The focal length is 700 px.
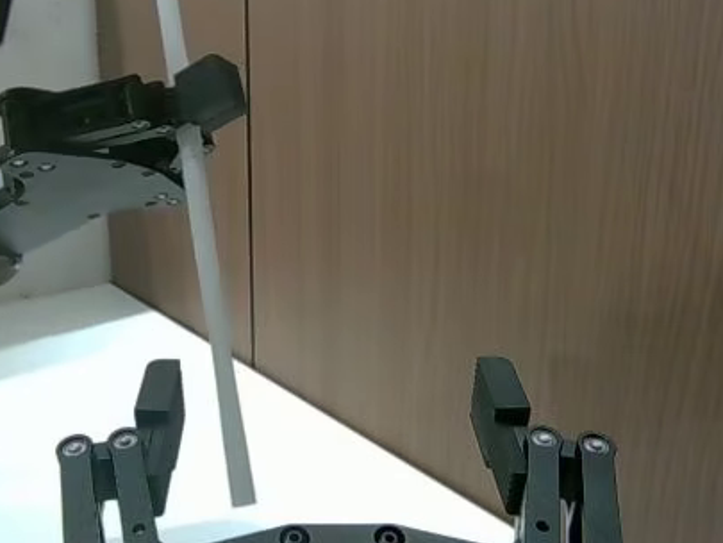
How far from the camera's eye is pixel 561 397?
0.453 m

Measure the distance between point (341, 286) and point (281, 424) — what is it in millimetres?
135

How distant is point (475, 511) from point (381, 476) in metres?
0.076

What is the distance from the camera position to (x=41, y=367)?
0.714 meters

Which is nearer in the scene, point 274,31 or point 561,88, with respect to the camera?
point 561,88

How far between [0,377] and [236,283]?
0.261 metres

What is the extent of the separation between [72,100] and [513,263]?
0.311 meters

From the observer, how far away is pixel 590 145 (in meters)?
0.406

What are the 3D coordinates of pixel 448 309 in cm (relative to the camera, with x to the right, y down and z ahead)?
(6.0, 2.7, 51.0)

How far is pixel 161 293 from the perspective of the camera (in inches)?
33.92

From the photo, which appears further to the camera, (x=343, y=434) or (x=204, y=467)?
(x=343, y=434)

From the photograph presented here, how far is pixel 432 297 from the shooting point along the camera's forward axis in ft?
1.698

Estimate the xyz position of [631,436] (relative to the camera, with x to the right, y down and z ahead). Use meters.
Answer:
(0.152, 0.094, 0.424)

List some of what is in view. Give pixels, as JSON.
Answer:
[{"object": "straw", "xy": [200, 233]}]

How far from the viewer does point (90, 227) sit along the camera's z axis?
3.089 feet

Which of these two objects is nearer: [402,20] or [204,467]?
[402,20]

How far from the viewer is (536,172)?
0.435m

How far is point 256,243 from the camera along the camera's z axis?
0.681 meters
